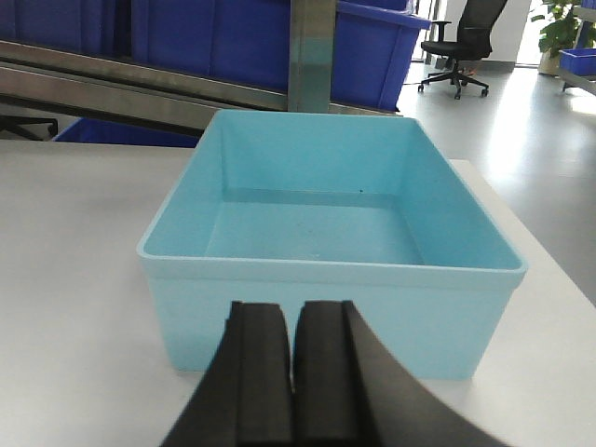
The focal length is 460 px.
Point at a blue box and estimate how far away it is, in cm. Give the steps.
Position in the image: (418, 316)
Edges: (143, 239), (519, 250)
Apparent size = √((519 − 143)² + (250 − 239)²) = 376 px
True size ≈ 24.1 cm
Depth = focal length × true size / apparent size = 460 × 24.1 / 376 = 29.5 cm
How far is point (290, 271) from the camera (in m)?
0.289
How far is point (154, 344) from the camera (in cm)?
35.5
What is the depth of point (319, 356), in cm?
9.5
